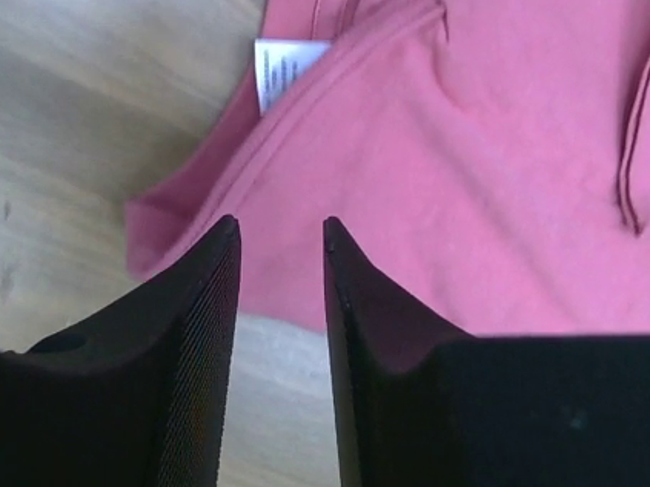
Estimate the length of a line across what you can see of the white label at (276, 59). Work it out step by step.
True size ≈ 1.9 cm
Edges: (257, 40), (296, 79)
Size in the image = √((296 − 257)² + (79 − 40)²) = 55 px
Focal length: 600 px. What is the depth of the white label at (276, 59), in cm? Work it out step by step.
Depth = focal length × true size ÷ size in the image = 600 × 1.9 ÷ 55 = 20.7 cm
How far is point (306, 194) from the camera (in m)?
0.220
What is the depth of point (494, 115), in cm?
23.4
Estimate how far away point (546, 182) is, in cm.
24.8
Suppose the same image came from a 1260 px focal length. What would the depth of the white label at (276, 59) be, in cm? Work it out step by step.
Depth = focal length × true size ÷ size in the image = 1260 × 1.9 ÷ 55 = 43.5 cm
